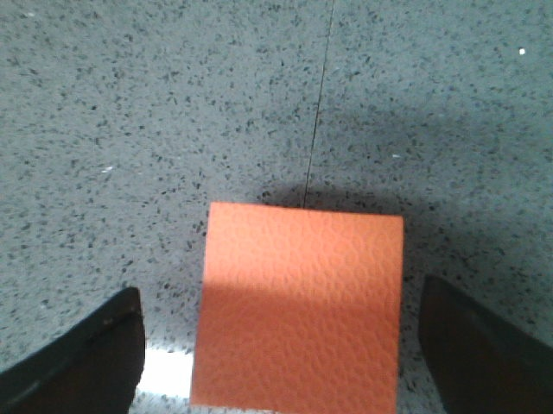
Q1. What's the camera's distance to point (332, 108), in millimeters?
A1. 202 mm

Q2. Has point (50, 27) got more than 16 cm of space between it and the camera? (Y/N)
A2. Y

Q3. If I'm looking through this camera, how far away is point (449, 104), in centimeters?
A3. 19.9 cm

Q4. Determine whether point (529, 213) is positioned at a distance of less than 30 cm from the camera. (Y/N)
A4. Y

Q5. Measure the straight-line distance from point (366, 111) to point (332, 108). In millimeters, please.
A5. 16 mm

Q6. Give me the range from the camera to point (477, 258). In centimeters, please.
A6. 18.6 cm

